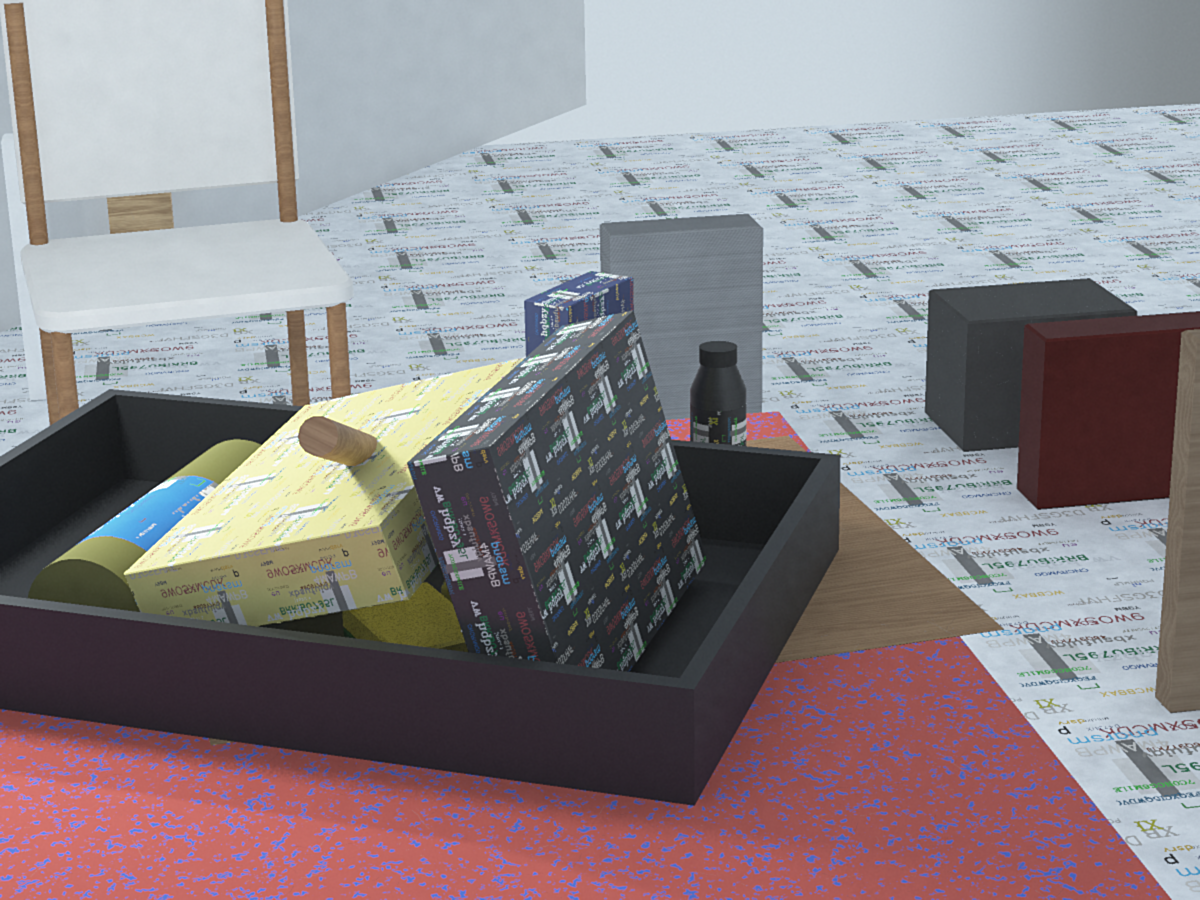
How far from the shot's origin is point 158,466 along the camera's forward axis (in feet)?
5.924

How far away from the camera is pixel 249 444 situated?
1.633 meters

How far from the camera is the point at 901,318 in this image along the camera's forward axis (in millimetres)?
4518

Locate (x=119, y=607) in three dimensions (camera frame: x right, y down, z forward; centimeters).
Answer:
(-30.8, 10.1, 143.6)

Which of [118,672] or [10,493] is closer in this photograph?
[118,672]

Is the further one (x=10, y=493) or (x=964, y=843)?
(x=10, y=493)

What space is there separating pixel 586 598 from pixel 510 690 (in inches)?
3.88

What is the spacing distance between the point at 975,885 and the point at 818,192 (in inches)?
174.06

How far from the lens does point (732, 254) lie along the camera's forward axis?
11.580 feet

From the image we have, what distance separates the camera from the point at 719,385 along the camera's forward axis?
1.748 m

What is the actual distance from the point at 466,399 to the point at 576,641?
0.244m

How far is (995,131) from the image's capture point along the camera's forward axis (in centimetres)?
616.2

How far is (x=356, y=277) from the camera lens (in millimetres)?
4883

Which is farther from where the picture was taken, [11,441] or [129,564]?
[11,441]

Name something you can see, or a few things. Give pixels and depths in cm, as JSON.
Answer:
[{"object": "bottle", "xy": [718, 397], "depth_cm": 174.8}]

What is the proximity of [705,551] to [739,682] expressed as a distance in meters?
0.277

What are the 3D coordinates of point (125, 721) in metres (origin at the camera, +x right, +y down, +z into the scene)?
(-0.298, 0.171, 1.410)

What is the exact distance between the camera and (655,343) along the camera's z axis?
140.00 inches
